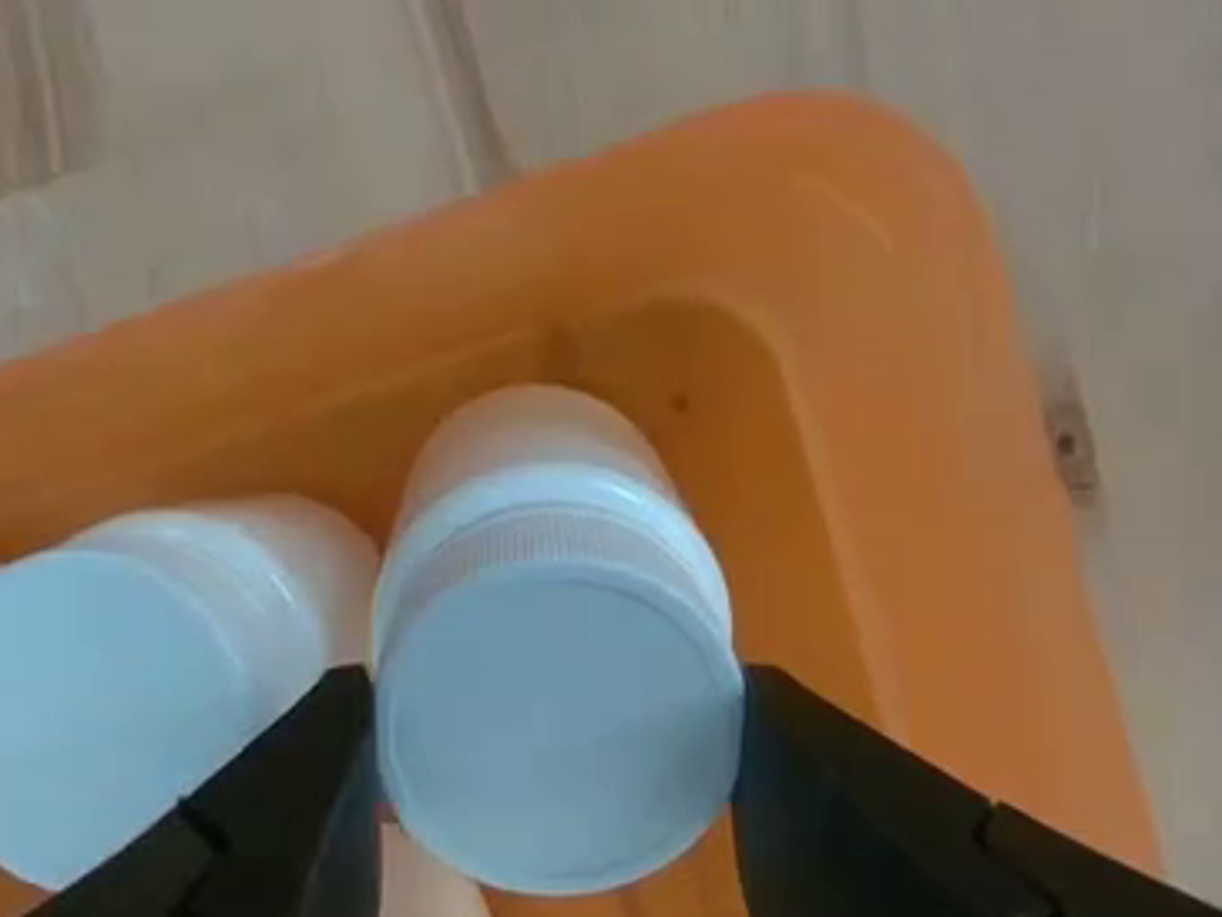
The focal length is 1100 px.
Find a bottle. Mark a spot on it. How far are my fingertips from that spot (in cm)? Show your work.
Where the fingertips would meet: pixel (578, 732), depth ≈ 10.9 cm
Bottle: pixel (548, 656), depth ≈ 10.0 cm
Ahead = object depth - fingertip depth = 10.0 - 10.9 = -0.9 cm
Right of the fingertips ≈ -0.4 cm
Down from the fingertips ≈ -0.8 cm
Distance = sqrt(ahead^2 + right^2 + down^2) = sqrt((-0.9)^2 + (-0.4)^2 + (-0.8)^2) = 1.3 cm
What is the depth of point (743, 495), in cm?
17.0
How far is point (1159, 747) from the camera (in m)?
0.167
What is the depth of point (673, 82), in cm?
16.5
